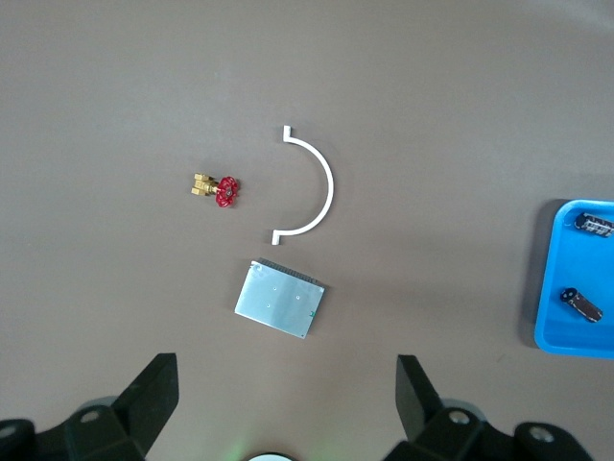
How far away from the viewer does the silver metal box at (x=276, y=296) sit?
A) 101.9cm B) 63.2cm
B
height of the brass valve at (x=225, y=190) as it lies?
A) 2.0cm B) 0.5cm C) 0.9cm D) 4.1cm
D
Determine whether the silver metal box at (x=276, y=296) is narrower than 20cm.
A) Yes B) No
A
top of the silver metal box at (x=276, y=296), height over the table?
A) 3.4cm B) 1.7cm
A
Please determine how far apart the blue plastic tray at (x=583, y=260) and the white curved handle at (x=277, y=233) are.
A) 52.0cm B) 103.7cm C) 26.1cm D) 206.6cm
A
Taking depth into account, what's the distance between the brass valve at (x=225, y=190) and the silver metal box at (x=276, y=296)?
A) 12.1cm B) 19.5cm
B
